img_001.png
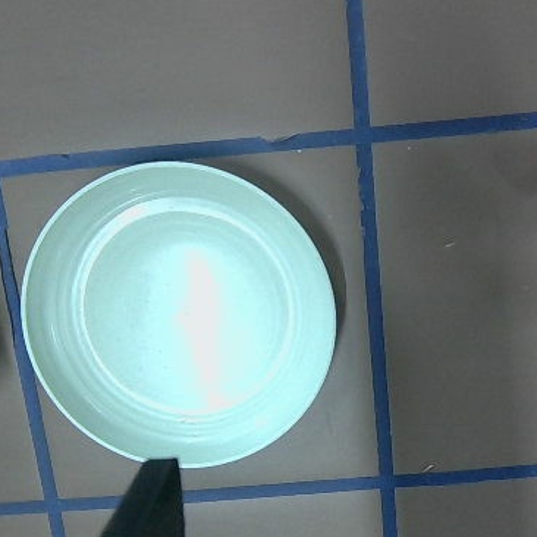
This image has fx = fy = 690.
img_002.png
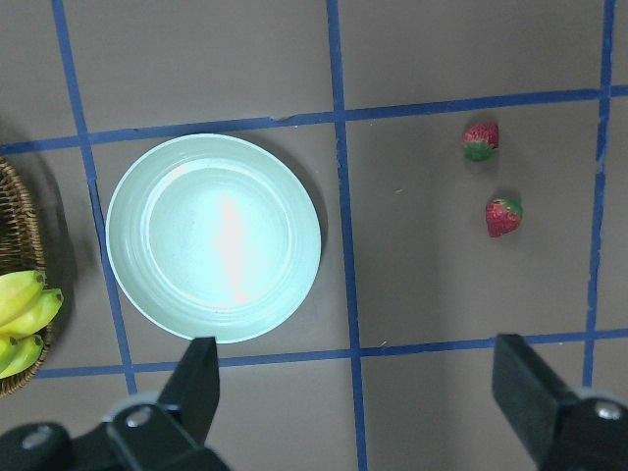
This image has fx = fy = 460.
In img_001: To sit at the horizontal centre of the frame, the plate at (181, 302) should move right.
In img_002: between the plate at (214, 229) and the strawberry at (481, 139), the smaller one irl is the strawberry.
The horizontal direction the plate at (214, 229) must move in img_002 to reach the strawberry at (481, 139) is right.
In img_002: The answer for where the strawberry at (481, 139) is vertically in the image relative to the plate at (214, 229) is up.
